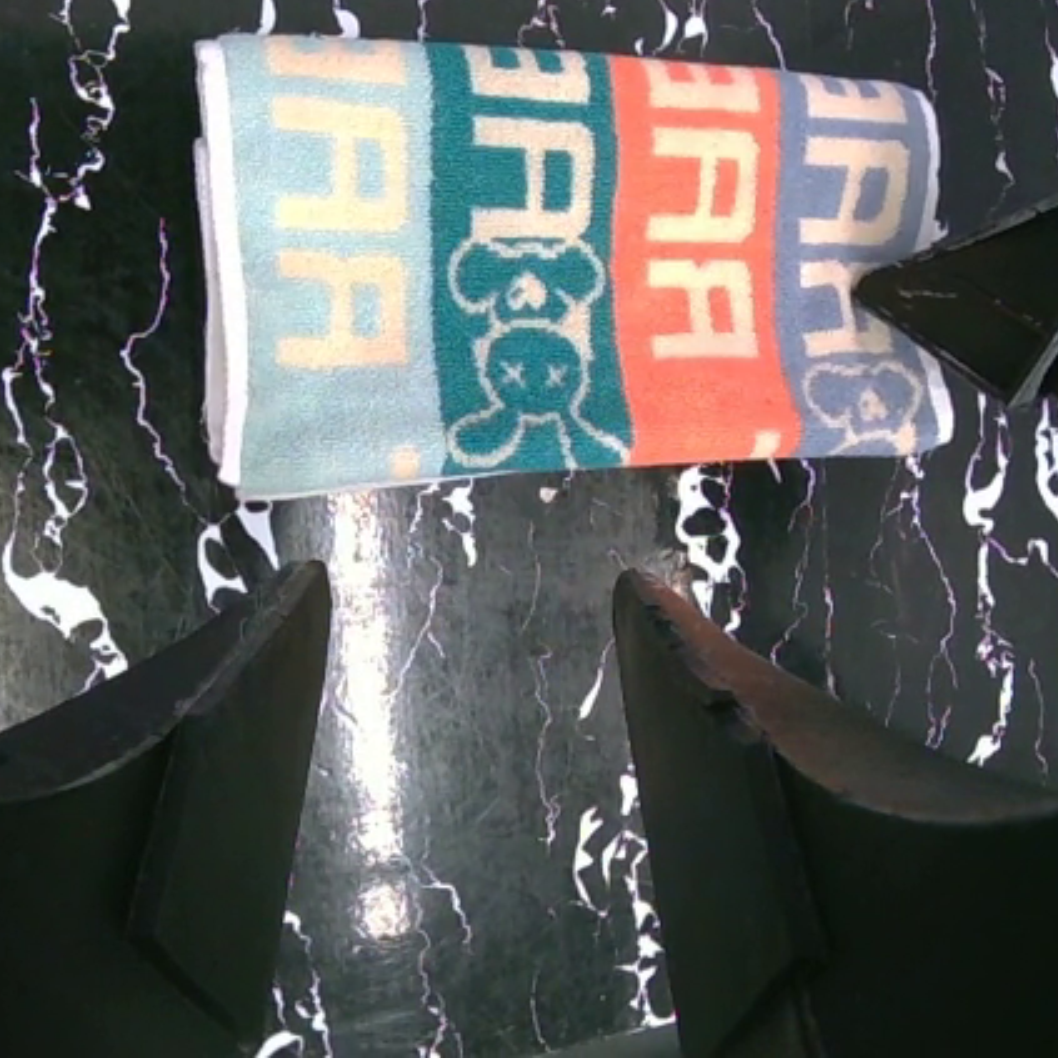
[INFO] the towel width (real) (centimeters): 13
[INFO] the towel camera range (centimeters): 30
